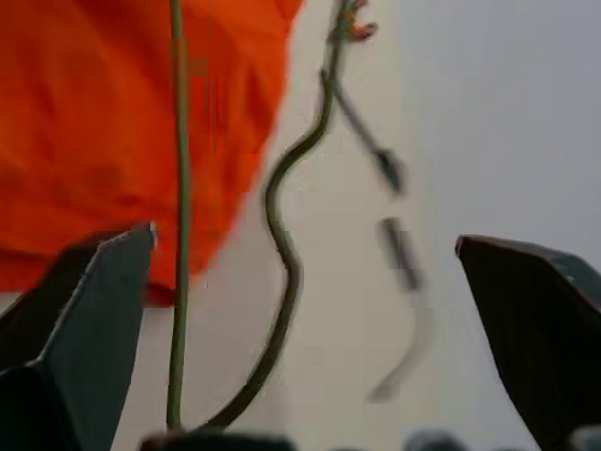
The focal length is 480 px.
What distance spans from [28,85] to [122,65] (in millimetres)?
53

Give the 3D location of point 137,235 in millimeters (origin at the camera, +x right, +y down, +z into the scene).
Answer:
(-32, 2, 93)

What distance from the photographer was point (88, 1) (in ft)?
0.777

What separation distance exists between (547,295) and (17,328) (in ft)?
0.250

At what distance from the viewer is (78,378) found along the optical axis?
64mm

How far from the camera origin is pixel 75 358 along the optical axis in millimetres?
63

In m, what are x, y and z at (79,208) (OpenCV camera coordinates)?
(-0.105, -0.008, 0.222)

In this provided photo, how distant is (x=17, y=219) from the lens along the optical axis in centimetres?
19.8

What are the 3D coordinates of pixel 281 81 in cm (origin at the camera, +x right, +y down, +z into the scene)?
(-1.5, -11.7, 38.1)

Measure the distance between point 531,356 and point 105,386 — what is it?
2.66 inches

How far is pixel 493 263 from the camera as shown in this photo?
91 mm

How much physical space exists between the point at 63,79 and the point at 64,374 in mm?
204

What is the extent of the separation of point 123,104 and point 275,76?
15.4 cm

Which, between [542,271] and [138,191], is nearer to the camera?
[542,271]

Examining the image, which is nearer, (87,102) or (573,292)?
(573,292)

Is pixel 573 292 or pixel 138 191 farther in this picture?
pixel 138 191

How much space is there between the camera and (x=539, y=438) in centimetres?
7.7

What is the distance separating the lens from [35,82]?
21.4cm

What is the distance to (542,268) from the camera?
7.6cm

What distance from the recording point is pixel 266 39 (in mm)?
363
